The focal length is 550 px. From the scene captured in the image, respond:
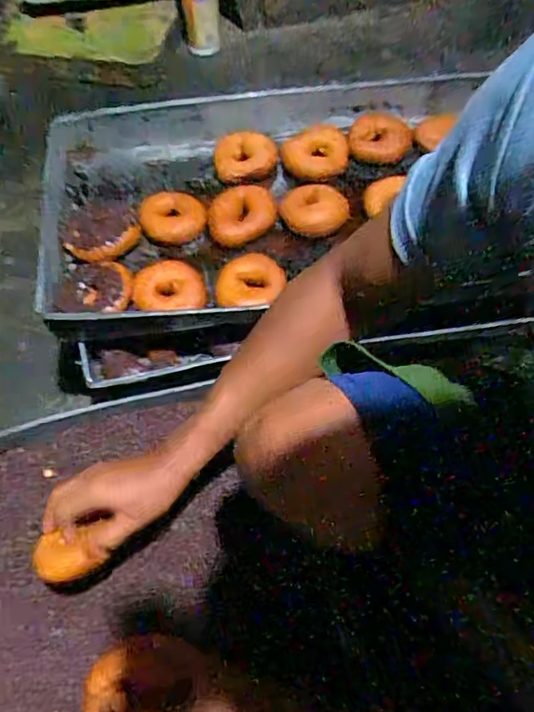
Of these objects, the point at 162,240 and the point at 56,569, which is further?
the point at 162,240

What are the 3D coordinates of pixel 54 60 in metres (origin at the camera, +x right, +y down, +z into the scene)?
(-0.500, -0.696, 1.303)

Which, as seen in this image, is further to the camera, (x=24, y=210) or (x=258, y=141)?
(x=24, y=210)

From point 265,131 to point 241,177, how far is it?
0.107m

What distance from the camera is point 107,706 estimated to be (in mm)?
424

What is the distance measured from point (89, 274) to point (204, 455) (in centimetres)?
33.2

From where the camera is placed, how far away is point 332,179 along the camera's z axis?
0.824m

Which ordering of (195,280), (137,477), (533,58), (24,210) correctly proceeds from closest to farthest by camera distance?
(533,58), (137,477), (195,280), (24,210)

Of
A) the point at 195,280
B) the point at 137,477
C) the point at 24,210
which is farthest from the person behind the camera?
the point at 24,210

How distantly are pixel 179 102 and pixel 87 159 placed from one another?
0.164 meters

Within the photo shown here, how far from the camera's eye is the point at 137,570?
60.4cm

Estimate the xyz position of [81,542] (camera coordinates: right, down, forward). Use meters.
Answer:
(-0.185, 0.186, 0.538)

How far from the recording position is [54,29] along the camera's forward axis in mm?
1312

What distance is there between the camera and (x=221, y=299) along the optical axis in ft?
2.381

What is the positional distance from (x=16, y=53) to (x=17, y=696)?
1.362m

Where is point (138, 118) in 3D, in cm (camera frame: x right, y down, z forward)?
(-19.5, -35.8, 83.9)

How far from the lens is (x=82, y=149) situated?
2.757 ft

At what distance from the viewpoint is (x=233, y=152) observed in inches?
33.02

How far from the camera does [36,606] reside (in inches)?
23.42

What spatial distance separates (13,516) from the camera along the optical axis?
25.60 inches

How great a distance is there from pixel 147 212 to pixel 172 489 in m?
0.430

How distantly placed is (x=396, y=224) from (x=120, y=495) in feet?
1.139

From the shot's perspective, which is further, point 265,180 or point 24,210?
point 24,210
